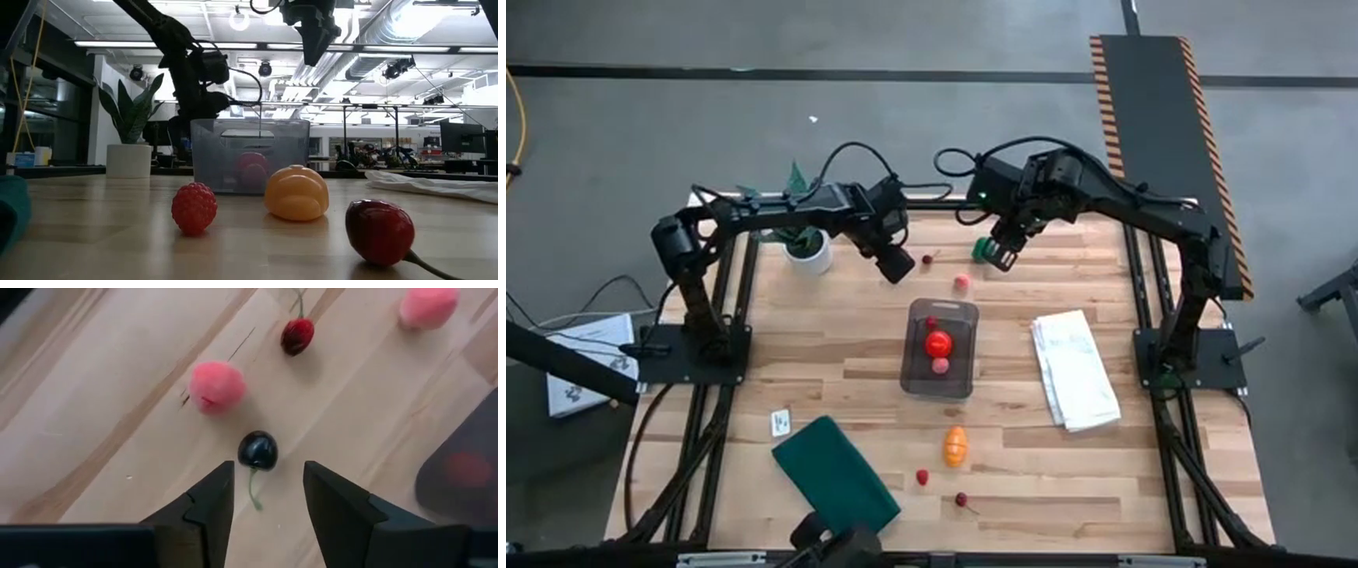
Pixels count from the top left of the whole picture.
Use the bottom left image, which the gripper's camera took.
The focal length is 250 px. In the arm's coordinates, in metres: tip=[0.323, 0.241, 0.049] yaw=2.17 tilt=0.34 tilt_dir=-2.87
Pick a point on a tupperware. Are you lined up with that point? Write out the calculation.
Tupperware: pixel (467, 463)
Going straight down, the gripper lands at: (259, 460)
Gap right in the picture: about 0.146 m
Gap up in the picture: about -0.006 m
Picture right, in the arm's axes = (cos(yaw), sin(yaw)) = (cos(2.17), sin(2.17)) = (-0.564, 0.826)
Picture up, in the arm's axes = (-sin(yaw), cos(yaw)) = (-0.826, -0.564)
Move = gap right * picture right + gap up * picture up = 0.146 * (-0.564, 0.826) + (-0.006) * (-0.826, -0.564) = (-0.077, 0.124) m
Goal = tip + move = (0.323, 0.241) + (-0.077, 0.124) = (0.246, 0.365) m
Length of the move = sqrt((-0.077)^2 + 0.124^2) = 0.146 m
Lined up (within 0.02 m)? 0.146 >= 0.02, so no
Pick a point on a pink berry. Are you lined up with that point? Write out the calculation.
Pink berry: pixel (216, 386)
Going straight down, the gripper lands at: (259, 460)
Gap right in the picture: about -0.025 m
Gap up in the picture: about 0.043 m
Picture right, in the arm's axes = (cos(yaw), sin(yaw)) = (cos(2.17), sin(2.17)) = (-0.564, 0.826)
Picture up, in the arm's axes = (-sin(yaw), cos(yaw)) = (-0.826, -0.564)
Move = gap right * picture right + gap up * picture up = -0.025 * (-0.564, 0.826) + 0.043 * (-0.826, -0.564) = (-0.021, -0.045) m
Goal = tip + move = (0.323, 0.241) + (-0.021, -0.045) = (0.302, 0.196) m
Length of the move = sqrt((-0.021)^2 + (-0.045)^2) = 0.050 m
Lined up (within 0.02 m)? 0.050 >= 0.02, so no
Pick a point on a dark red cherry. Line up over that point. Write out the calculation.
Dark red cherry: pixel (296, 335)
Going straight down, the gripper lands at: (259, 460)
Gap right in the picture: about 0.022 m
Gap up in the picture: about 0.075 m
Picture right, in the arm's axes = (cos(yaw), sin(yaw)) = (cos(2.17), sin(2.17)) = (-0.564, 0.826)
Picture up, in the arm's axes = (-sin(yaw), cos(yaw)) = (-0.826, -0.564)
Move = gap right * picture right + gap up * picture up = 0.022 * (-0.564, 0.826) + 0.075 * (-0.826, -0.564) = (-0.074, -0.024) m
Goal = tip + move = (0.323, 0.241) + (-0.074, -0.024) = (0.249, 0.217) m
Length of the move = sqrt((-0.074)^2 + (-0.024)^2) = 0.078 m
Lined up before moving (within 0.02 m)? 0.078 >= 0.02, so no
